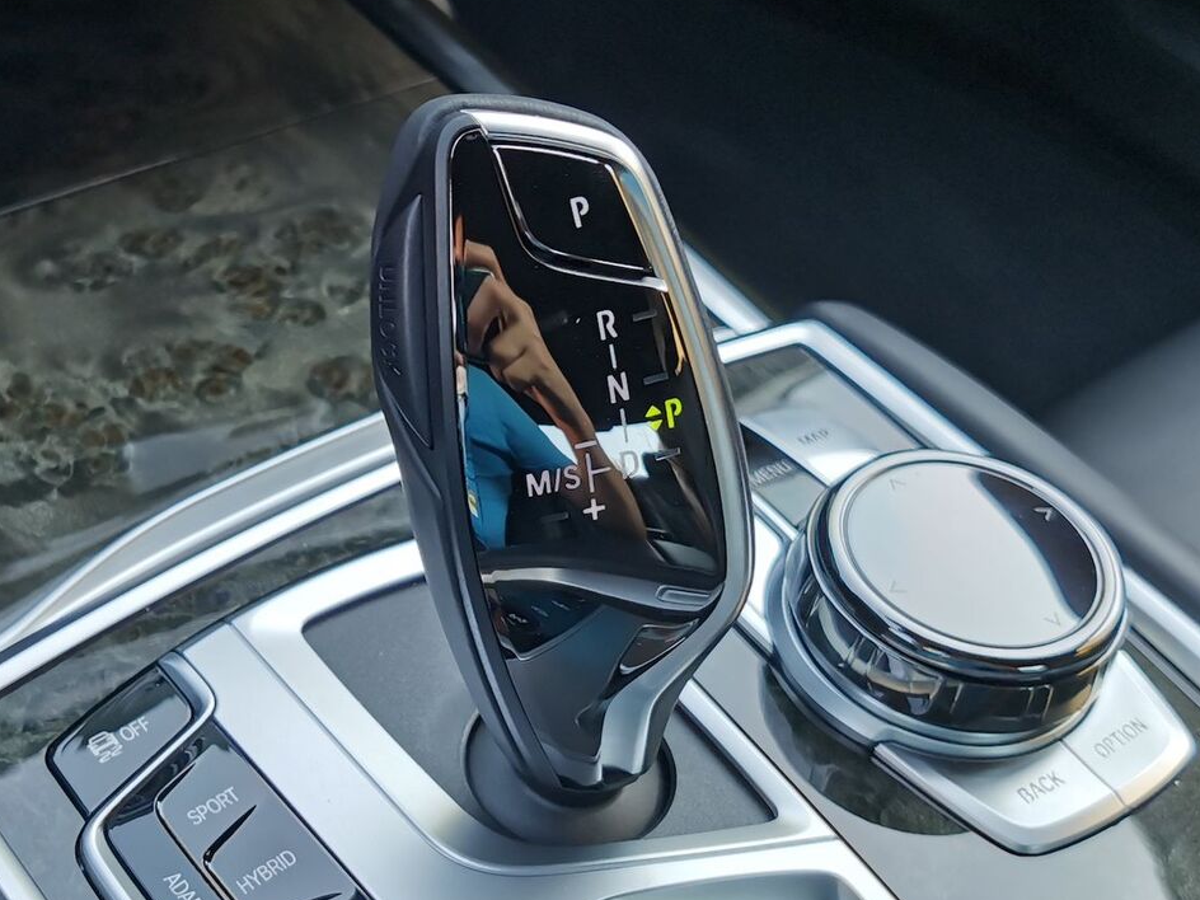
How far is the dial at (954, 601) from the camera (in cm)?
31.7
